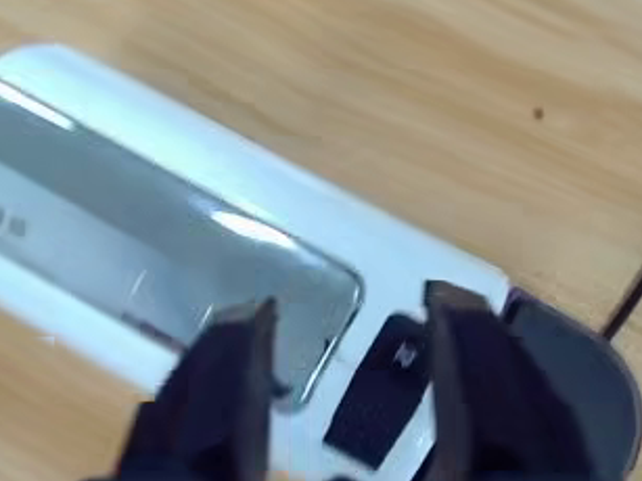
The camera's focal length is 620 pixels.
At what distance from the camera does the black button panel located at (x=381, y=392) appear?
Roughly 181 millimeters from the viewpoint.
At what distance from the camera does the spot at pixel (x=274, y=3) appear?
Roughly 444 millimeters from the viewpoint.
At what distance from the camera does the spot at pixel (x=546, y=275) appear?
Roughly 391 millimeters from the viewpoint.
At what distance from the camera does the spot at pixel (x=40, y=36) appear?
Roughly 465 millimeters from the viewpoint.
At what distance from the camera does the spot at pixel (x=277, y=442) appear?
Roughly 194 millimeters from the viewpoint.
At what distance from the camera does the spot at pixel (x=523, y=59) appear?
Roughly 414 millimeters from the viewpoint.
